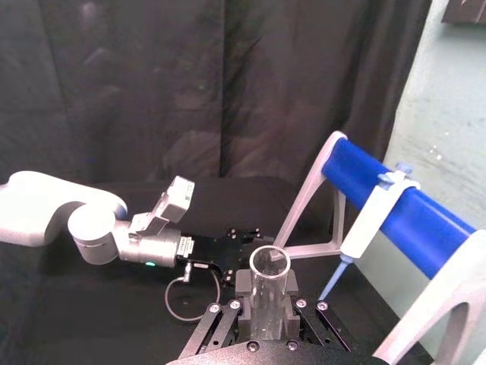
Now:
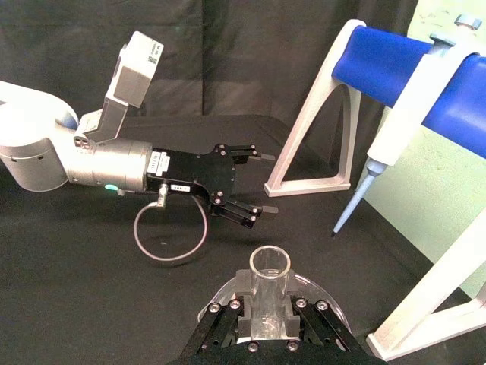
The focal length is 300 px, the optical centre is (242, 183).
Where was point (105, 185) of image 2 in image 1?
[146, 263]
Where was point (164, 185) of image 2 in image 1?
[189, 263]
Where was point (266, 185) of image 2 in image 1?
hidden
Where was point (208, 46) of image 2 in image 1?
[226, 124]
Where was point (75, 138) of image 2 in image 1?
[129, 233]
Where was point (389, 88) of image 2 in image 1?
[359, 195]
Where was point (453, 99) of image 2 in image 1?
[398, 217]
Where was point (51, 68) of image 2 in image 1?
[99, 144]
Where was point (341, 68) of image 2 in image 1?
[327, 169]
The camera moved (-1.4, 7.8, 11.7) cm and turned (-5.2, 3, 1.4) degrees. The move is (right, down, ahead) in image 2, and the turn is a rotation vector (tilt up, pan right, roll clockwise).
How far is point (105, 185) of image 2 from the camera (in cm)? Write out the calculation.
In image 1: (146, 263)
Lens distortion: small
With the camera's turn undone = (146, 263) rotated by (5.2, -3, -1.4) degrees = (132, 238)
Shift in y = 238 - 185 = 53 px
Pixels from centre = 238 - 183 = 55 px
Depth = (focal length × move down - pixels from centre × move ahead) / shift = (300 × 7.8 - 55 × 11.7) / 53 = (2340 - 643.5) / 53 = 1696.5 / 53 = 32.0 cm
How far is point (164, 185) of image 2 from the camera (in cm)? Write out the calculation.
In image 1: (189, 263)
Lens distortion: small
With the camera's turn undone = (189, 263) rotated by (5.2, -3, -1.4) degrees = (175, 237)
Shift in y = 237 - 185 = 52 px
Pixels from centre = 237 - 183 = 54 px
Depth = (focal length × move down - pixels from centre × move ahead) / shift = (300 × 7.8 - 54 × 11.7) / 52 = (2340 - 631.8) / 52 = 1708.2 / 52 = 32.9 cm
